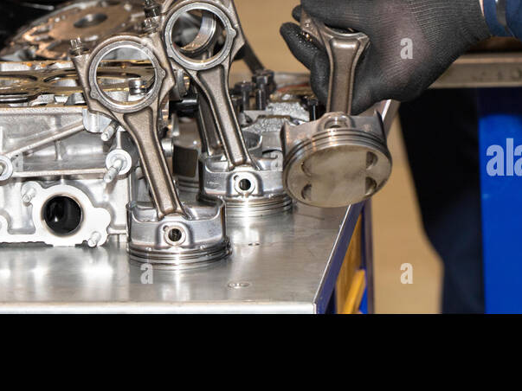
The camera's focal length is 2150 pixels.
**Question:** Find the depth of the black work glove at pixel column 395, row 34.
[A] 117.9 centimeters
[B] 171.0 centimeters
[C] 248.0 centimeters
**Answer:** B

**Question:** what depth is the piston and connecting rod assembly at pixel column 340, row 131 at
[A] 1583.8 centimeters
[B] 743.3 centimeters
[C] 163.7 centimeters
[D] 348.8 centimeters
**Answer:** C

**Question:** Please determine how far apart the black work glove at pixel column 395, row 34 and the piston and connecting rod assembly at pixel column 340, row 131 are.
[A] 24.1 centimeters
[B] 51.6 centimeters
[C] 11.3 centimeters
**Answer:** C

